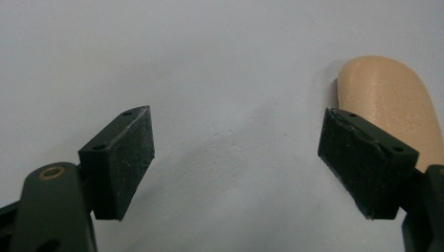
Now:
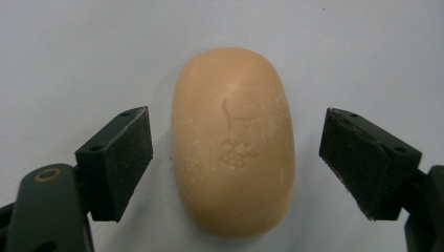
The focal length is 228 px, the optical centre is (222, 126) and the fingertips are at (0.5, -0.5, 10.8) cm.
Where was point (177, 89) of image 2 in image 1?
[341, 82]
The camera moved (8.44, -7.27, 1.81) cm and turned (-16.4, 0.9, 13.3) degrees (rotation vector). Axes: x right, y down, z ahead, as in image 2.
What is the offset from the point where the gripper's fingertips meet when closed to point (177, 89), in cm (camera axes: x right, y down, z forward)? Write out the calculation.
Same point in image 1: (341, 82)
Lens distortion: small
Corrected for the turn = (341, 82) rotated by (16.4, -0.9, -13.3) degrees = (328, -21)
Parallax in x = 328 − 177 = 151 px
Pixels from centre = 328 − 222 = 106 px
Depth = (focal length × move right − pixels from centre × move ahead) / parallax = (228 × 8.44 − 106 × 1.81) / 151 = (1924.32 − 191.86) / 151 = 1732.46 / 151 = 11.5 cm
Right of the camera = (x − centre x) × depth / focal length = (177 − 222) × 11.5 / 228 = -2.3 cm
Down from the camera = (y − centre y) × depth / focal length = (89 − 126) × 11.5 / 228 = -1.9 cm
From the fingertips = (right, down, depth) − fingertips = (-2.3, -1.9, 11.5) − (0.5, -0.5, 10.8) = (-2.8, -1.4, 0.7) cm
Would the fingertips close on that exact spot? maybe
